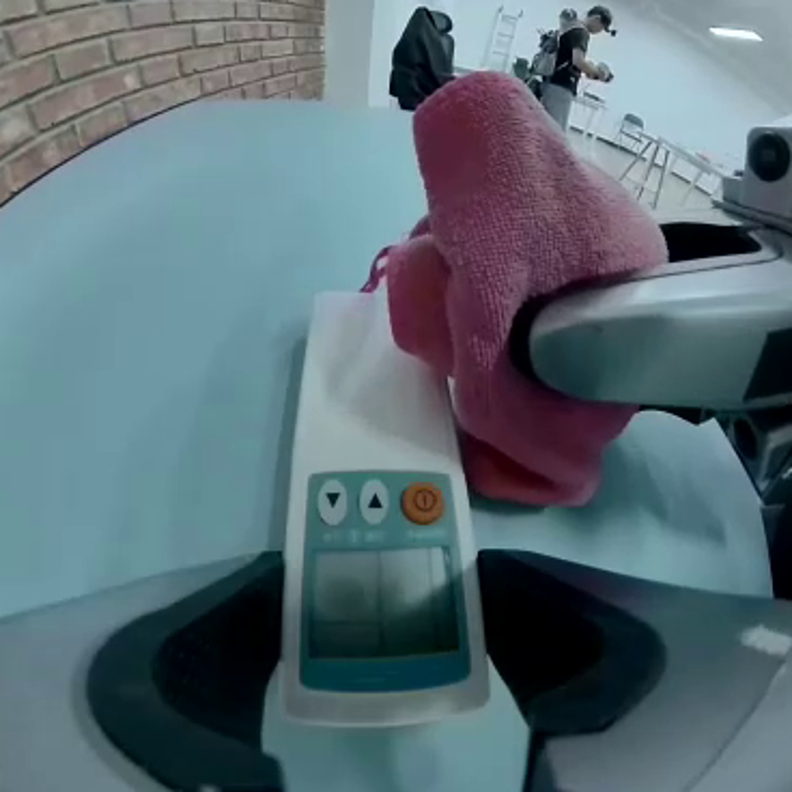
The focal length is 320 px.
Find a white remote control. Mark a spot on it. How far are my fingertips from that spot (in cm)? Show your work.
Where the fingertips would meet: pixel (402, 544), depth ≈ 11.0 cm
White remote control: pixel (377, 543), depth ≈ 9.4 cm
Ahead = object depth - fingertip depth = 9.4 - 11.0 = -1.6 cm
Right of the fingertips ≈ -0.9 cm
Down from the fingertips ≈ -0.8 cm
Distance = √(ahead² + right² + down²) = √((-1.6)² + (-0.9)² + (-0.8)²) = 2.0 cm
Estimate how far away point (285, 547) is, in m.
0.09
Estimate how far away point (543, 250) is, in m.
0.07
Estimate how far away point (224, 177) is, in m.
0.25
